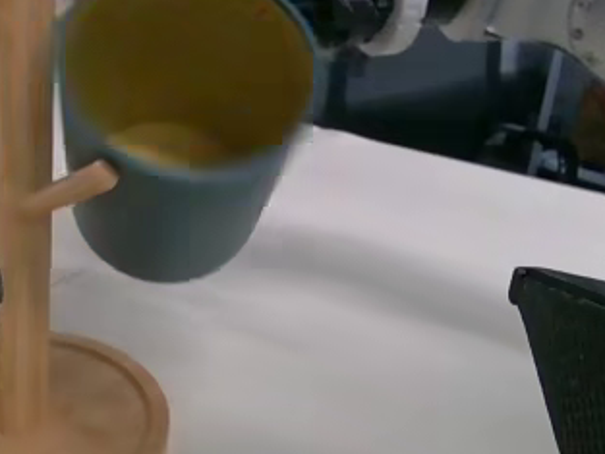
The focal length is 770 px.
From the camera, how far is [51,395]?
1.049 feet

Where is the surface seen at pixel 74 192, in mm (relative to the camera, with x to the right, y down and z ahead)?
(-72, -11, 236)

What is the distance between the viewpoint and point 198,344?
1.292ft

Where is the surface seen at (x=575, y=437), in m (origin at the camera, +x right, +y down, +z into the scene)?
(0.030, 0.024, 0.091)

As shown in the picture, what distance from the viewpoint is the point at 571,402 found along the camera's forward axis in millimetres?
92

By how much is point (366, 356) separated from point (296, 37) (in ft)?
0.668

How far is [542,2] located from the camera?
323 millimetres

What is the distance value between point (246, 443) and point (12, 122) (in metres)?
0.172

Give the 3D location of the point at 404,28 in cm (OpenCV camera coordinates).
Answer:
(3.9, -7.7, 30.4)

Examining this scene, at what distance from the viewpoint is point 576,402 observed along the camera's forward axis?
0.091 m

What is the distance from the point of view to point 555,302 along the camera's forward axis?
99mm

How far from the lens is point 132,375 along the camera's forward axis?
343 mm

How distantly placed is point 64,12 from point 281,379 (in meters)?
0.210

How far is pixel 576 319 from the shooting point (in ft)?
0.308

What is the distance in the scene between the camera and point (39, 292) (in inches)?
11.16
